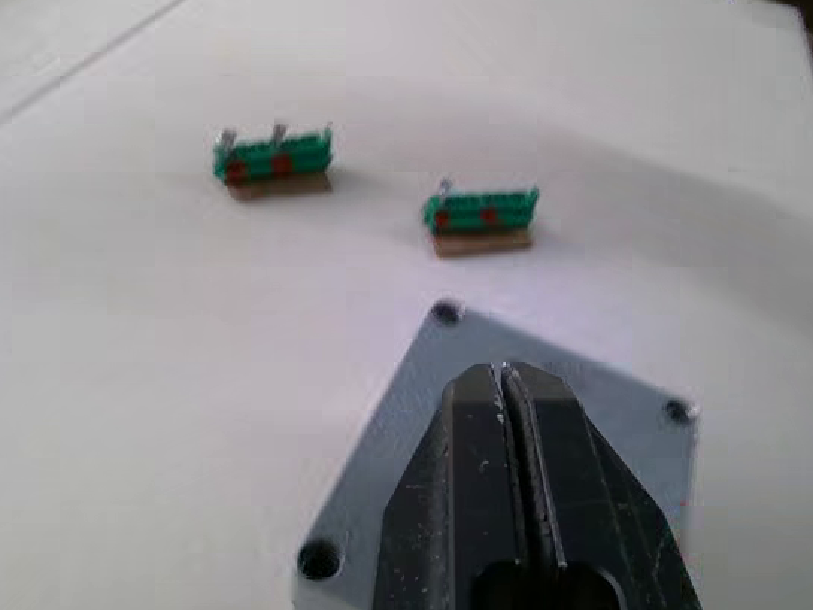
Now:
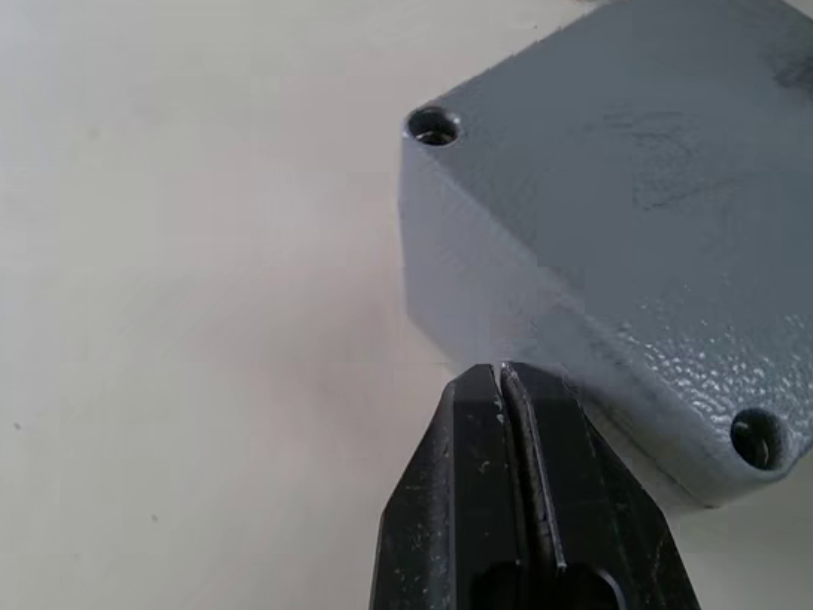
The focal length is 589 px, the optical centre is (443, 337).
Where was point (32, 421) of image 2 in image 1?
out of view
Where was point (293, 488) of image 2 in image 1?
out of view
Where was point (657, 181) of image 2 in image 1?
hidden
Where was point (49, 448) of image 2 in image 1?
out of view
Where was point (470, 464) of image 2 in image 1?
on the gripper
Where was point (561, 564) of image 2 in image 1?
on the gripper
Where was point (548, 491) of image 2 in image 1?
on the gripper
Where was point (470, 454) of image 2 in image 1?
on the gripper
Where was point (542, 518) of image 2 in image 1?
on the gripper
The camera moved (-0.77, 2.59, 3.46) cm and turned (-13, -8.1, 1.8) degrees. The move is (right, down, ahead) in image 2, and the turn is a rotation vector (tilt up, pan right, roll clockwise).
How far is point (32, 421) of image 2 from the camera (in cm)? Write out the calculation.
Same point in image 1: out of view, so can't triangulate
Depth ≈ 12.3 cm
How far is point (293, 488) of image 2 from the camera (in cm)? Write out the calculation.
Same point in image 1: out of view, so can't triangulate
Depth ≈ 11.9 cm
